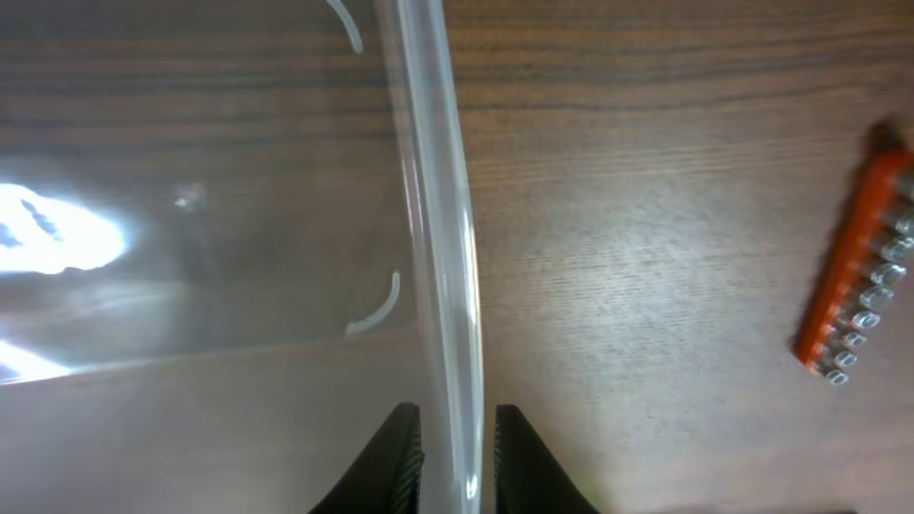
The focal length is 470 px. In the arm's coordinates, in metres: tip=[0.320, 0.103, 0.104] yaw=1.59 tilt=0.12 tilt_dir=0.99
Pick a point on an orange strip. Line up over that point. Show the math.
Orange strip: pixel (877, 197)
Going straight down, the gripper lands at: (427, 209)
Gap right in the picture ~ 0.195 m
Gap up in the picture ~ 0.002 m
Picture right, in the arm's axes = (cos(yaw), sin(yaw)) = (cos(1.59), sin(1.59)) = (-0.019, 1.000)
Picture up, in the arm's axes = (-sin(yaw), cos(yaw)) = (-1.000, -0.019)
Move = gap right * picture right + gap up * picture up = 0.195 * (-0.019, 1.000) + 0.002 * (-1.000, -0.019) = (-0.006, 0.195) m
Target = tip + move = (0.320, 0.103) + (-0.006, 0.195) = (0.314, 0.298) m
Distance to move = sqrt((-0.006)**2 + 0.195**2) = 0.195 m
Lined up already (within 0.02 m)? 0.195 >= 0.02, so no
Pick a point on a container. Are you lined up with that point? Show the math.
Container: pixel (239, 304)
Going straight down, the gripper lands at: (427, 209)
Gap right in the picture ~ -0.087 m
Gap up in the picture ~ -0.043 m
Picture right, in the arm's axes = (cos(yaw), sin(yaw)) = (cos(1.59), sin(1.59)) = (-0.019, 1.000)
Picture up, in the arm's axes = (-sin(yaw), cos(yaw)) = (-1.000, -0.019)
Move = gap right * picture right + gap up * picture up = -0.087 * (-0.019, 1.000) + (-0.043) * (-1.000, -0.019) = (0.045, -0.086) m
Target = tip + move = (0.320, 0.103) + (0.045, -0.086) = (0.365, 0.017) m
Distance to move = sqrt(0.045**2 + (-0.086)**2) = 0.097 m
Lined up (within 0.02 m)? 0.097 >= 0.02, so no
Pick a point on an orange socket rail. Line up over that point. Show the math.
Orange socket rail: pixel (830, 330)
Going straight down, the gripper lands at: (427, 209)
Gap right in the picture ~ 0.202 m
Gap up in the picture ~ -0.069 m
Picture right, in the arm's axes = (cos(yaw), sin(yaw)) = (cos(1.59), sin(1.59)) = (-0.019, 1.000)
Picture up, in the arm's axes = (-sin(yaw), cos(yaw)) = (-1.000, -0.019)
Move = gap right * picture right + gap up * picture up = 0.202 * (-0.019, 1.000) + (-0.069) * (-1.000, -0.019) = (0.065, 0.203) m
Target = tip + move = (0.320, 0.103) + (0.065, 0.203) = (0.385, 0.306) m
Distance to move = sqrt(0.065**2 + 0.203**2) = 0.213 m
Lined up already (within 0.02 m)? 0.213 >= 0.02, so no
